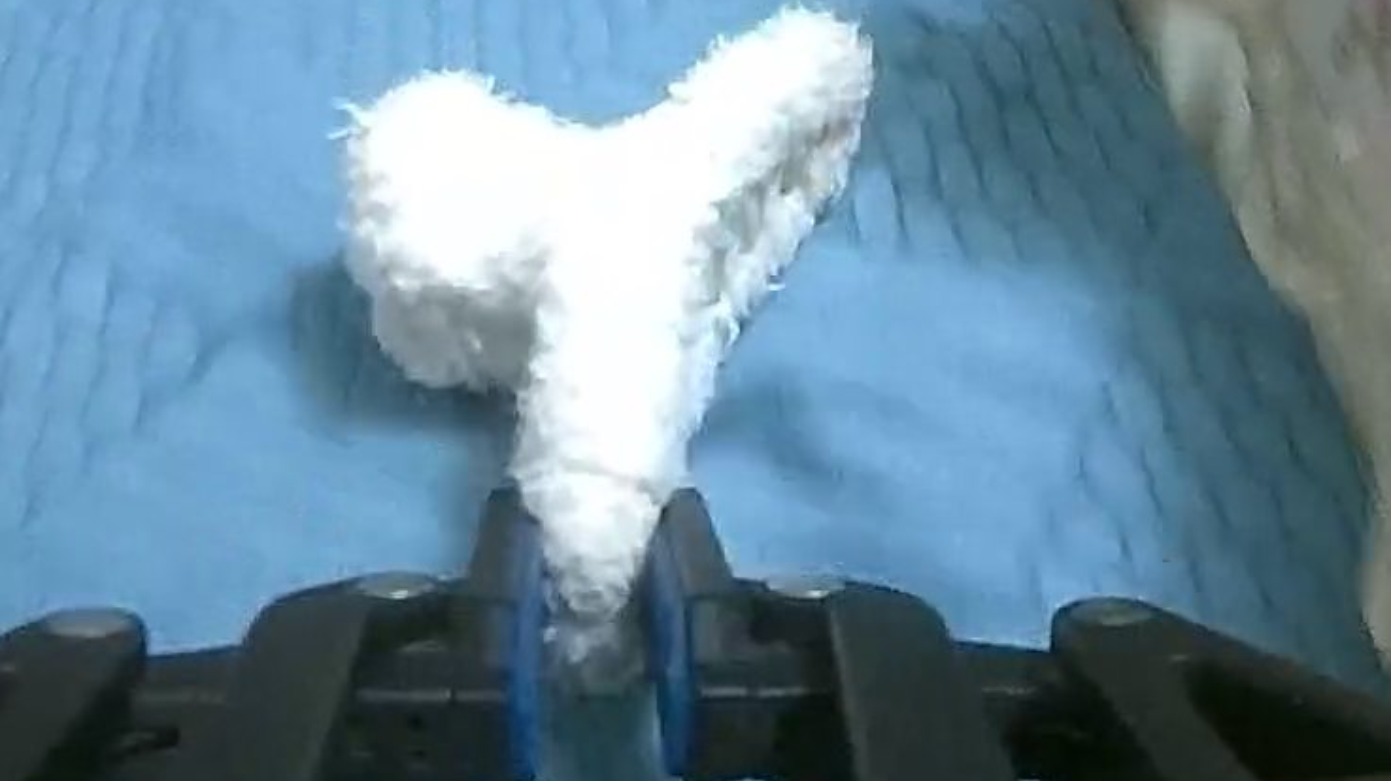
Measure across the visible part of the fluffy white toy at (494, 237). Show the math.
Actual size ~ 5.3 cm
Edges: (344, 162), (727, 354)
Size in the image = sqrt((727 - 344)**2 + (354 - 162)**2) = 428 px
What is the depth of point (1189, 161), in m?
0.236
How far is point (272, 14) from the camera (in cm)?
27.9
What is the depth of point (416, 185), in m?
0.166
